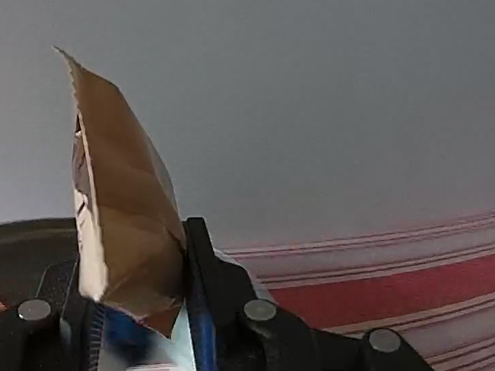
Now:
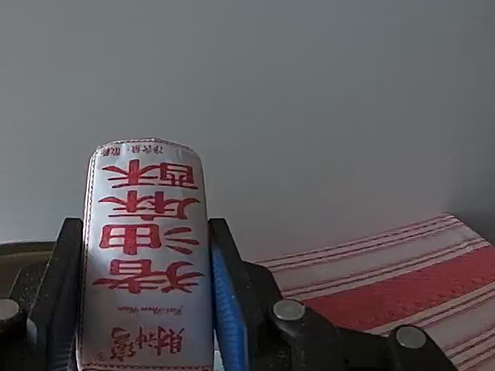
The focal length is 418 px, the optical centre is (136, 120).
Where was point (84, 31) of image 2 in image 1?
[223, 33]
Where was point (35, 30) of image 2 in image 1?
[179, 28]
